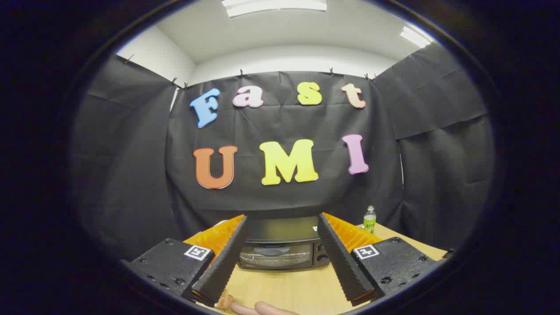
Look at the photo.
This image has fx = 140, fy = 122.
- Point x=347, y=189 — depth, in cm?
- 81.2 cm.
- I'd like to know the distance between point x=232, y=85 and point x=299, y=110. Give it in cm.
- About 66.4 cm apart.
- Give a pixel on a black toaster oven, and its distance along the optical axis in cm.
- x=280, y=247, 34.2 cm
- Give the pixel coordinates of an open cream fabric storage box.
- I don't see any open cream fabric storage box in this image.
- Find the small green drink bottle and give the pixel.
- x=369, y=219
